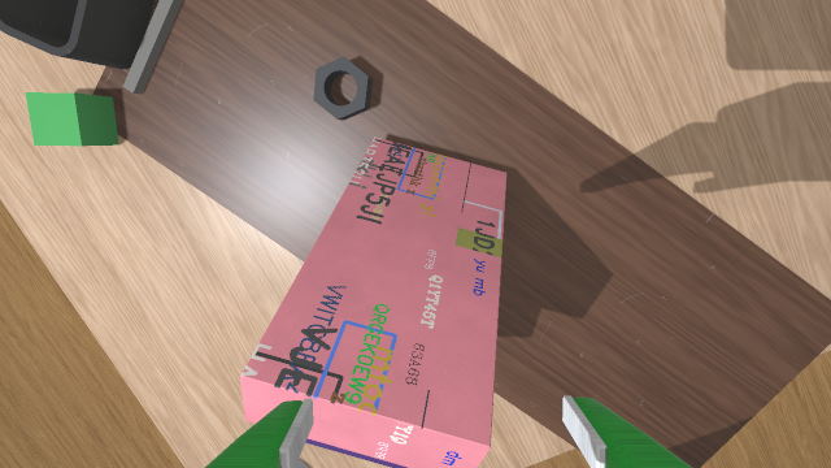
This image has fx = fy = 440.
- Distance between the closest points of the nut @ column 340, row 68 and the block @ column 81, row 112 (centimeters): 17 centimetres
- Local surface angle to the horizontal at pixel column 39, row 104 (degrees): 0°
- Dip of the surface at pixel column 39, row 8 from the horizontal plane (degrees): 90°
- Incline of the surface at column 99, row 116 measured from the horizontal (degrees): 90°
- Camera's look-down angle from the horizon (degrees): 77°
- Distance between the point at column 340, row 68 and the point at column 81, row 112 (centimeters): 20 centimetres
